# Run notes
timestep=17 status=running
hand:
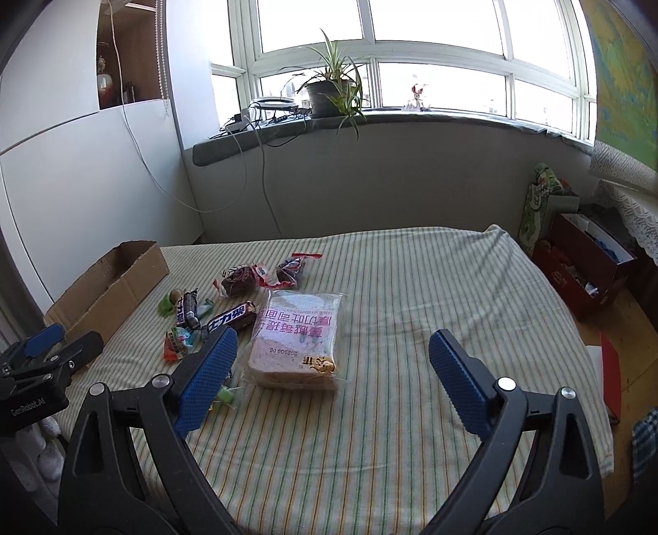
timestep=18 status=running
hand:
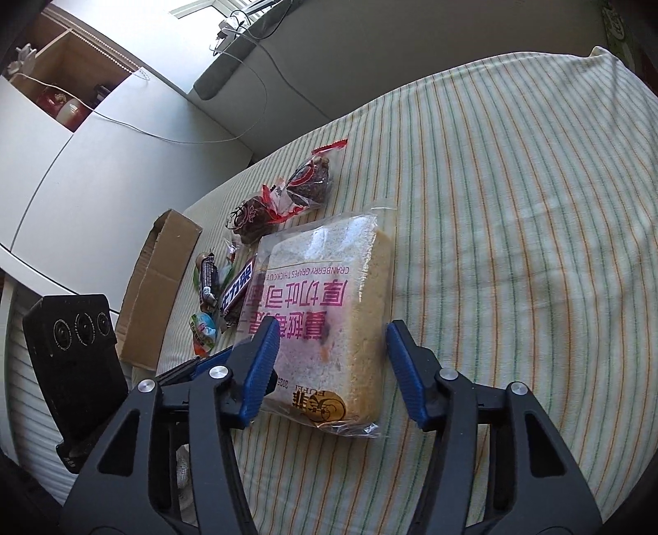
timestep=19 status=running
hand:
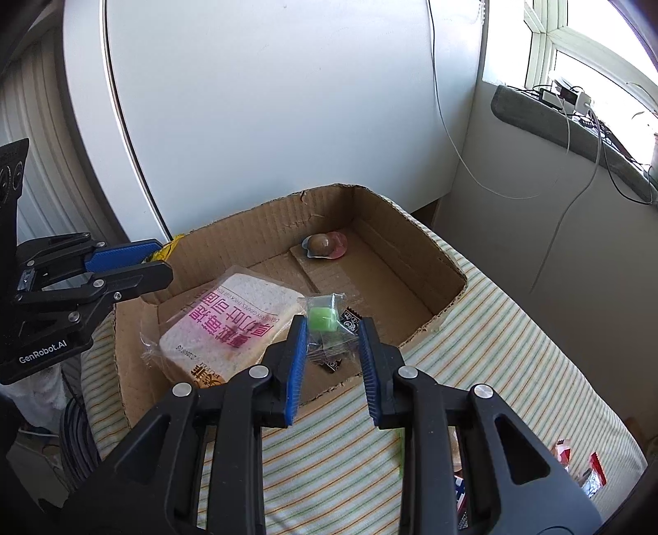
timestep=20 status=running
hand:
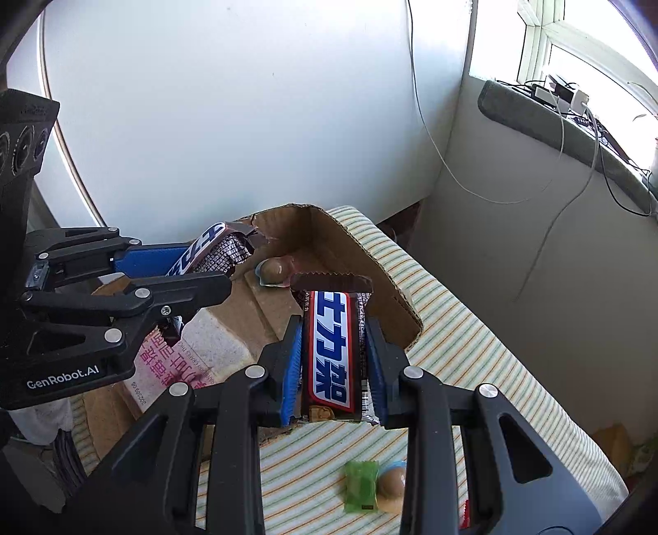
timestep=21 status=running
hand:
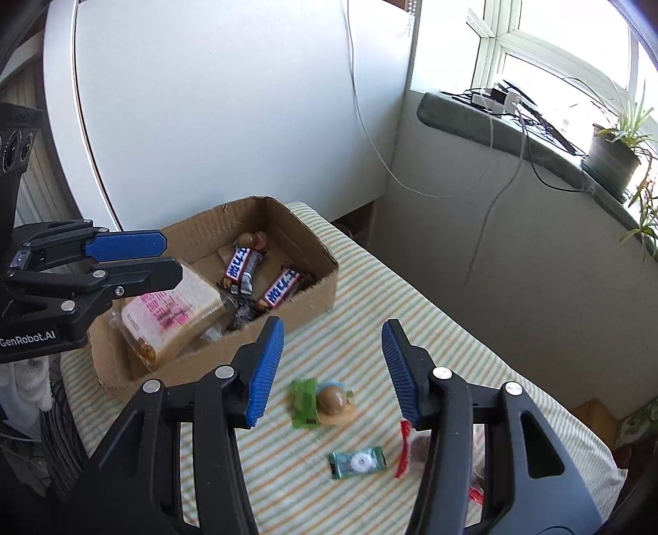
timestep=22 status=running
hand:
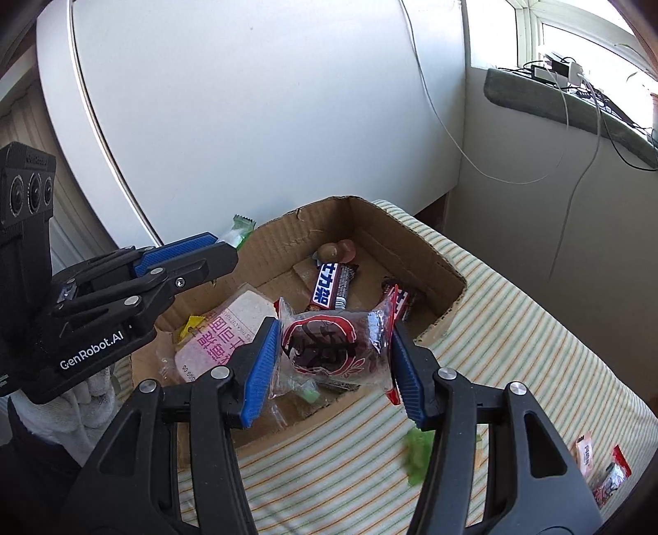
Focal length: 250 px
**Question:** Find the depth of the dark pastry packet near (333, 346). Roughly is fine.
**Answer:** Approximately 100mm.

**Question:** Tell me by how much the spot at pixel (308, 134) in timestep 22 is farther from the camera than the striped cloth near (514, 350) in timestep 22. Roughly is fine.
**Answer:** Around 104mm deeper.

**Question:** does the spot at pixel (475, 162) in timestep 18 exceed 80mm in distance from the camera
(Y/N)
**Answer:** Y.

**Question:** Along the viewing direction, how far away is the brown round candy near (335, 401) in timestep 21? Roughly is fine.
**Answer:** I'd say 192mm.

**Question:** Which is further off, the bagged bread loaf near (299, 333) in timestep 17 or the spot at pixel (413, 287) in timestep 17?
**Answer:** The spot at pixel (413, 287) in timestep 17 is further.

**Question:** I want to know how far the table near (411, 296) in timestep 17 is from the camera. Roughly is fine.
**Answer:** About 284mm from the camera.

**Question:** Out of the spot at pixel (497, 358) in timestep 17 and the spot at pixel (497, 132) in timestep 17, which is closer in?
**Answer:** The spot at pixel (497, 358) in timestep 17 is in front.

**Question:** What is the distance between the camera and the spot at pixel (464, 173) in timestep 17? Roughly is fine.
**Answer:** The camera is 655mm from the spot at pixel (464, 173) in timestep 17.

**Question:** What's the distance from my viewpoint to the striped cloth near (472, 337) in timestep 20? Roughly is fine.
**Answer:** Close to 208mm.

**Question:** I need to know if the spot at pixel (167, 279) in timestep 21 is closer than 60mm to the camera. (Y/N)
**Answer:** N.

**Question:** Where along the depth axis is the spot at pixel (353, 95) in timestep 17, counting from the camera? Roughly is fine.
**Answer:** Looks like 494mm.

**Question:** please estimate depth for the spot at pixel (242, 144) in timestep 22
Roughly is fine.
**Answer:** Its depth is about 234mm.

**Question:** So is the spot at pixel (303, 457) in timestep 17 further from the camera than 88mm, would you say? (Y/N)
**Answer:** Y.

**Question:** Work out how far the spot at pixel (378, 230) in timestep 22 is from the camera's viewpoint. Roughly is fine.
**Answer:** Close to 246mm.

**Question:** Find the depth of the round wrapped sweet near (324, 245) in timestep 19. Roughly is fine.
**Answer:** The camera is 251mm from the round wrapped sweet near (324, 245) in timestep 19.

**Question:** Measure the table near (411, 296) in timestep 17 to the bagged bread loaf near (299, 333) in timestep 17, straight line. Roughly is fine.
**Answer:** It comes to 143mm.

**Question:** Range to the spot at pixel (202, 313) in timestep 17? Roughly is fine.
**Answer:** Estimated at 297mm.

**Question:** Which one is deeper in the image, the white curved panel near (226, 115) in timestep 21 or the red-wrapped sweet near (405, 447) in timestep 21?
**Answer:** the white curved panel

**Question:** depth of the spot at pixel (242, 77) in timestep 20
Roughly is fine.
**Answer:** The spot at pixel (242, 77) in timestep 20 sits about 180mm away.

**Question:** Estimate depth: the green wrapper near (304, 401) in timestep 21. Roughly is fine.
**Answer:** The camera is 197mm from the green wrapper near (304, 401) in timestep 21.

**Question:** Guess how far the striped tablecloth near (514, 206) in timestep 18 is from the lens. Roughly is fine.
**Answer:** Depth: 105mm.

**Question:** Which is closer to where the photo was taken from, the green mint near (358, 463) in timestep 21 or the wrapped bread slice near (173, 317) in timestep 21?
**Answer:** It's the green mint.

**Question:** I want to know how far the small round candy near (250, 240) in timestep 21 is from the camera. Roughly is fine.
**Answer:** Roughly 311mm.

